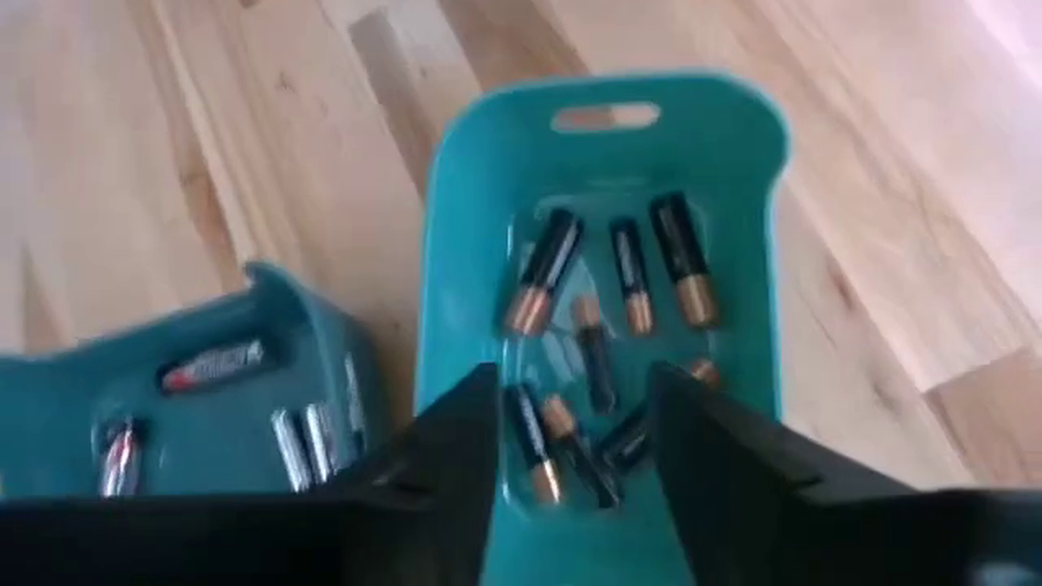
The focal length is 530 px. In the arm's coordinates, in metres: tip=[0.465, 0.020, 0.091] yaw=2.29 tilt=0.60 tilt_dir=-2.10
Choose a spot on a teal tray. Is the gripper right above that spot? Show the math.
Teal tray: pixel (518, 168)
Where the gripper would land: (610, 394)
Offset right in the image ≈ -0.028 m
Offset up in the image ≈ 0.079 m
Image right, in the arm's axes = (cos(yaw), sin(yaw)) = (cos(2.29), sin(2.29)) = (-0.659, 0.752)
Image up, in the arm's axes = (-sin(yaw), cos(yaw)) = (-0.752, -0.659)
Move = offset right · image right + offset up · image up = -0.028 · (-0.659, 0.752) + 0.079 · (-0.752, -0.659) = (-0.041, -0.073) m
New position = tip + move = (0.465, 0.020) + (-0.041, -0.073) = (0.424, -0.053) m
Length of the move = √((-0.041)² + (-0.073)²) = 0.084 m
Lined up (within 0.02 m)? 0.084 ≥ 0.02, so no
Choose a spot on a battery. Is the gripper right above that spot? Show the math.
Battery: pixel (222, 363)
Where the gripper would land: (610, 394)
Offset right in the image ≈ -0.155 m
Offset up in the image ≈ 0.013 m
Image right, in the arm's axes = (cos(yaw), sin(yaw)) = (cos(2.29), sin(2.29)) = (-0.659, 0.752)
Image up, in the arm's axes = (-sin(yaw), cos(yaw)) = (-0.752, -0.659)
Move = offset right · image right + offset up · image up = -0.155 · (-0.659, 0.752) + 0.013 · (-0.752, -0.659) = (0.092, -0.125) m
New position = tip + move = (0.465, 0.020) + (0.092, -0.125) = (0.557, -0.105) m
Length of the move = √(0.092² + (-0.125)²) = 0.155 m
Lined up (within 0.02 m)? 0.155 ≥ 0.02, so no
